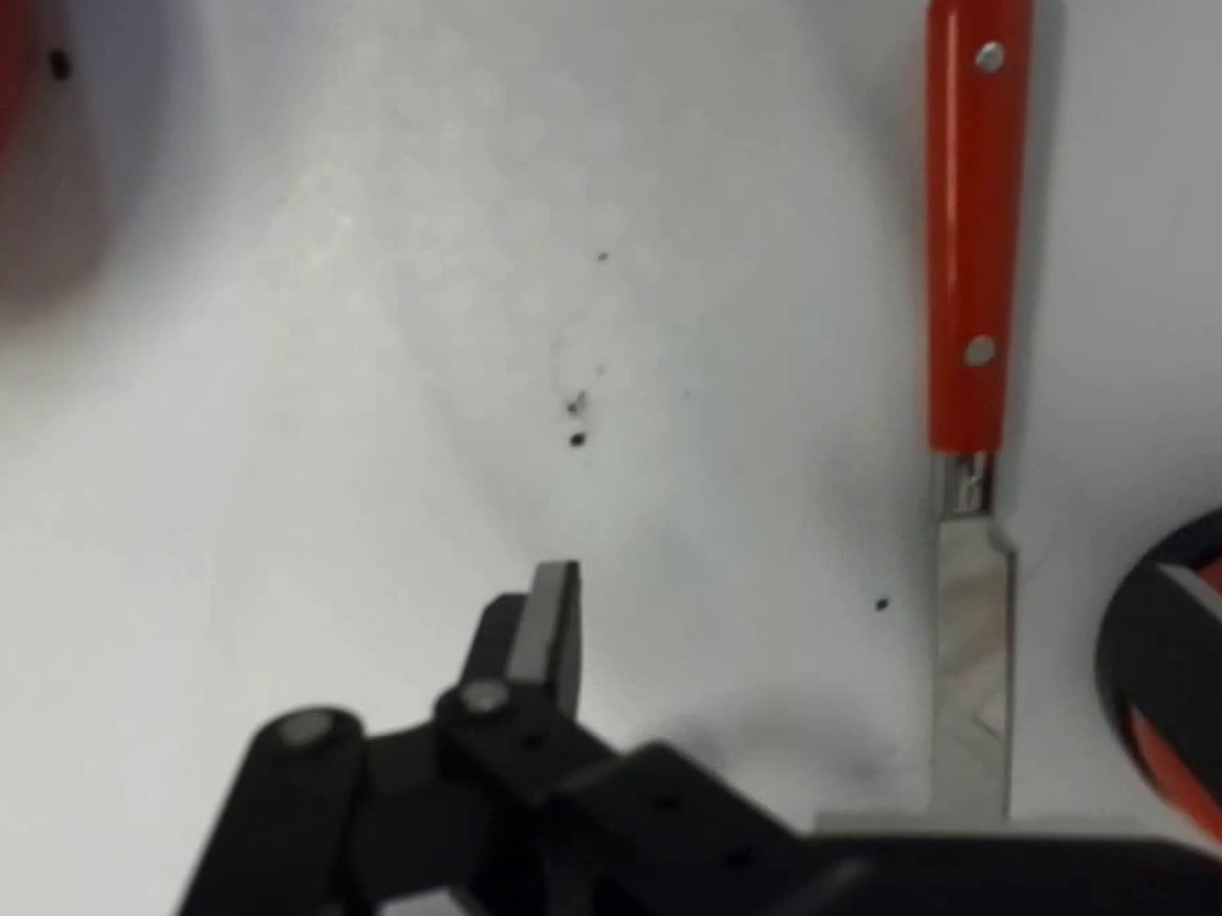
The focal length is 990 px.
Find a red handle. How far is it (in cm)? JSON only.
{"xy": [985, 221], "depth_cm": 18.4}
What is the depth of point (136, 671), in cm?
26.7
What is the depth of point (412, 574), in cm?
24.0
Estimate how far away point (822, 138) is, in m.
0.195
